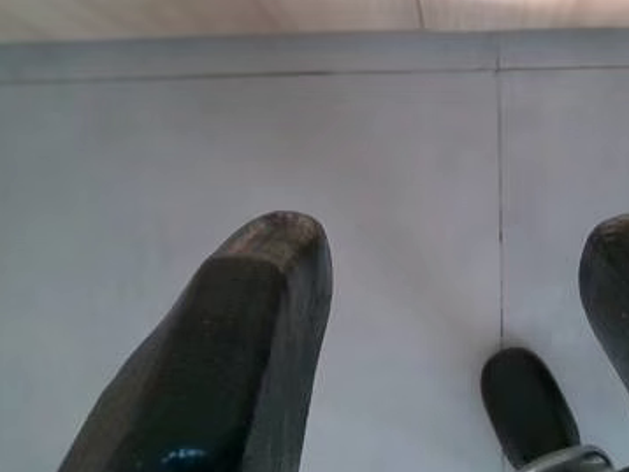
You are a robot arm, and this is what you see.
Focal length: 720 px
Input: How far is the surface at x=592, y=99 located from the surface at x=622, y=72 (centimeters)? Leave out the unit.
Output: 3.8
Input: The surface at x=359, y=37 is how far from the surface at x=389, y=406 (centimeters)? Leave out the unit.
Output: 35.9
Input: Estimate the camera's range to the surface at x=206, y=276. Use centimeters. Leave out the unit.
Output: 7.6
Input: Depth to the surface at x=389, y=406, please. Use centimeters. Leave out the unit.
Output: 68.4
